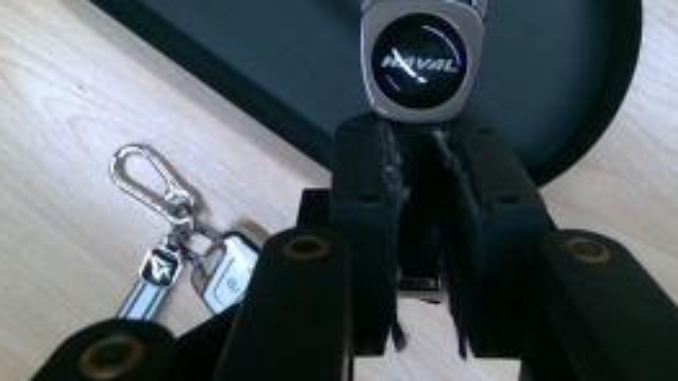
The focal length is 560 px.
Pulling the silver carabiner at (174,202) to centre it in the picture: is the trailing edge its right or left side?
Answer:
left
Because of the silver carabiner, which side of the frame is the safe lane, left or right?
Answer:
right
